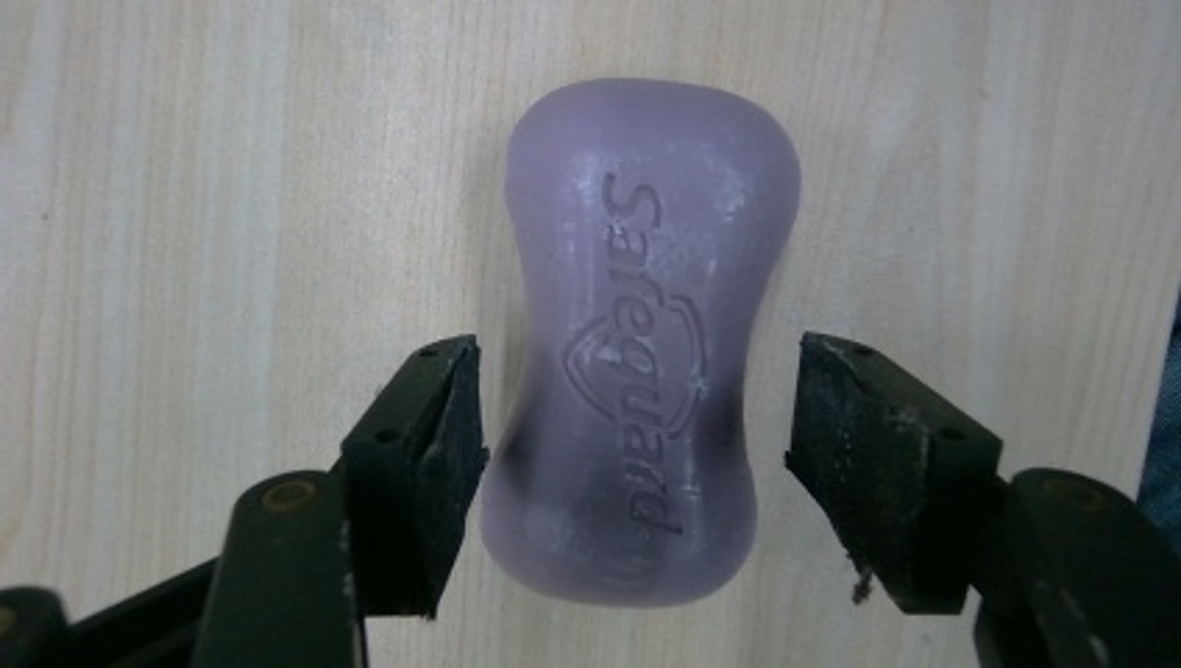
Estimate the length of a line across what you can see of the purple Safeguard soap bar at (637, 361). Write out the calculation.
True span ≈ 9.0 cm
Endpoints: (617, 602), (661, 80)
Span in the image = √((661 - 617)² + (602 - 80)²) = 524 px
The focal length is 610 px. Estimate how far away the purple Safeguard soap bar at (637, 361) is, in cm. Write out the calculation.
Distance = focal length × true span / span in the image = 610 × 9.0 / 524 = 10.5 cm
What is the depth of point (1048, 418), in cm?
13.5
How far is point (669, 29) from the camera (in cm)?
12.4
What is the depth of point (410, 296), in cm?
12.6
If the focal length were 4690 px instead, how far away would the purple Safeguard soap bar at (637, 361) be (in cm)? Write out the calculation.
Distance = focal length × true span / span in the image = 4690 × 9.0 / 524 = 80.6 cm
